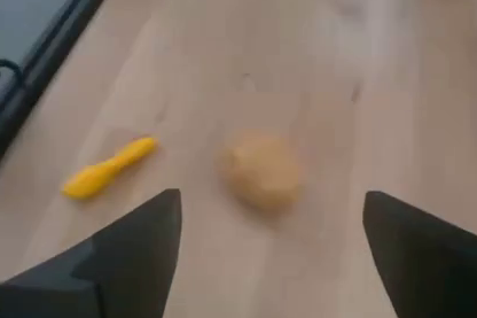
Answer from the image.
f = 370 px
Is the gripper going to be short of the potato at (264,172) even after moving 200 millimetres in the direction it points?
a) Yes
b) No
b
